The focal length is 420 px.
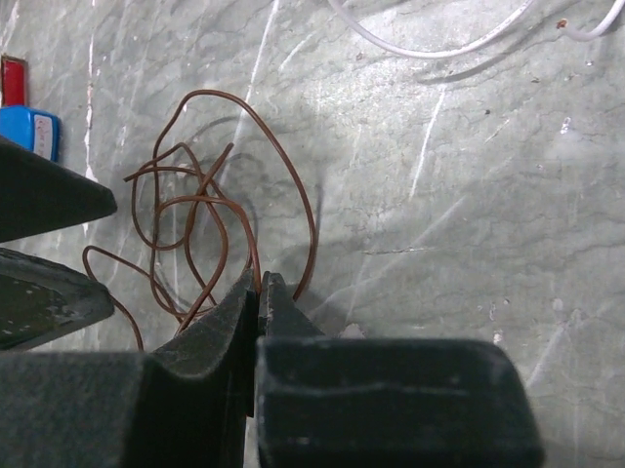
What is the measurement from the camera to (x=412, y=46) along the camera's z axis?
0.429 feet

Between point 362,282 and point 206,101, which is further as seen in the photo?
point 206,101

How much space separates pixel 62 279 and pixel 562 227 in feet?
0.456

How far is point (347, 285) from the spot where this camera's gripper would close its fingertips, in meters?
0.029

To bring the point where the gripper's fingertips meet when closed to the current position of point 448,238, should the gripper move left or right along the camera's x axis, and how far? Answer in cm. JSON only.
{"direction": "right", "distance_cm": 5.6}

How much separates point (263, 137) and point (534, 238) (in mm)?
98

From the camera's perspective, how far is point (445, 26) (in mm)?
125

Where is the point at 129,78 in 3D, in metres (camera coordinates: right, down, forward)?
(-0.095, -0.081, 0.211)

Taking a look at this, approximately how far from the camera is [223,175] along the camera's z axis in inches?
6.82

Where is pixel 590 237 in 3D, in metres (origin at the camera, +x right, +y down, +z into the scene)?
(0.066, 0.001, 0.106)

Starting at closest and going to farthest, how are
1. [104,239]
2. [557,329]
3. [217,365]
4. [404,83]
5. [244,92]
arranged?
[217,365]
[557,329]
[404,83]
[244,92]
[104,239]

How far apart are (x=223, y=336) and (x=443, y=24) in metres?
0.107

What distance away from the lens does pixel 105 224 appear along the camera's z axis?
8.67 inches

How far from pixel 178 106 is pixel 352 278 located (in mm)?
115

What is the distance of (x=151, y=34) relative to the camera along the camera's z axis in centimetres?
20.1

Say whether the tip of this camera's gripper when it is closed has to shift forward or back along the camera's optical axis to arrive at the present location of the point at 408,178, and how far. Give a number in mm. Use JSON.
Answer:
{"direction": "back", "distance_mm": 18}

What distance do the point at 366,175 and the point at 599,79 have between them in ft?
0.207

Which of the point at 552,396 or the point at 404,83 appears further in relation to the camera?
the point at 404,83

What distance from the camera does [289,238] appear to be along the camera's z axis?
154 mm

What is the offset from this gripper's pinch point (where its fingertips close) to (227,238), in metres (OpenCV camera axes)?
(-0.017, -0.016, 0.019)

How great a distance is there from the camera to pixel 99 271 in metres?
0.224

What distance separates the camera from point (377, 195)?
0.447 feet

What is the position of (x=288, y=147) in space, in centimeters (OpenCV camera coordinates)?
(-0.9, -3.2, 15.5)

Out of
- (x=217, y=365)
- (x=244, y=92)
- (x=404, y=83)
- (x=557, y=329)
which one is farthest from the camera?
(x=244, y=92)

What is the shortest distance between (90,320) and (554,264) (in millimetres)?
136

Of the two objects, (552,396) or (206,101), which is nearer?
(552,396)

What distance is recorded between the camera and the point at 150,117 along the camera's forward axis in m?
0.201
